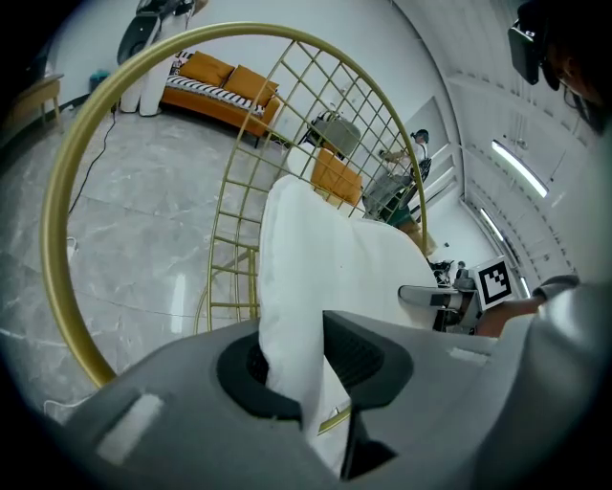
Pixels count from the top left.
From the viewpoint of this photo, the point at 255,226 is 0.820 m away.
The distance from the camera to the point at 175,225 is 0.511 m.
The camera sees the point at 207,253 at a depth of 0.558 m.
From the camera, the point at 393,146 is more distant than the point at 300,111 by 0.593 m.
